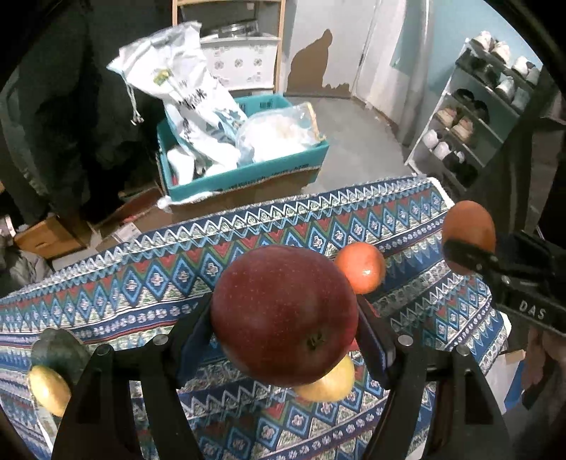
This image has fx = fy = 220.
Q1. What depth would a depth sensor at the camera report for the apple at 283,315?
A1. Approximately 7.1 centimeters.

Q2. From where this photo was taken, how far away is pixel 456,238?
A2. 12.7 centimeters or so.

Q3. How far does pixel 322,53 lie from the point of view of this shot?
A3. Estimated at 108.1 centimeters.

